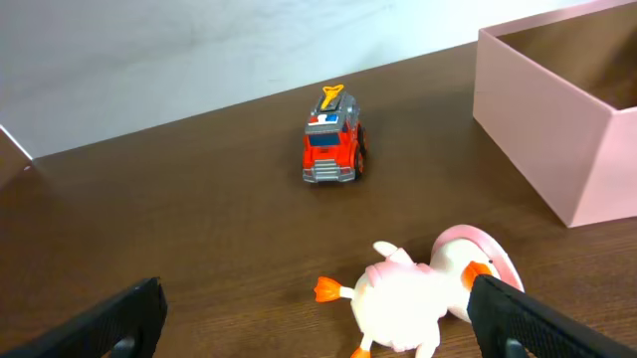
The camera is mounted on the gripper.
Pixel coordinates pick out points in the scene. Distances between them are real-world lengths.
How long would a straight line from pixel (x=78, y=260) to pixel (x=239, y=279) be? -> approximately 21.7 cm
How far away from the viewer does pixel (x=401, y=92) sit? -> approximately 48.0 cm
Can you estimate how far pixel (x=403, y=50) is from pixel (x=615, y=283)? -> approximately 46.4 cm
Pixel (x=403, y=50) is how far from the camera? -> approximately 56.4 cm
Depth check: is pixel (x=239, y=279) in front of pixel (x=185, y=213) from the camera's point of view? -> yes
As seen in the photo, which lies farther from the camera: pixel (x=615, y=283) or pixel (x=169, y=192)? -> pixel (x=169, y=192)
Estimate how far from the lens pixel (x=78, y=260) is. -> approximately 36.3 cm
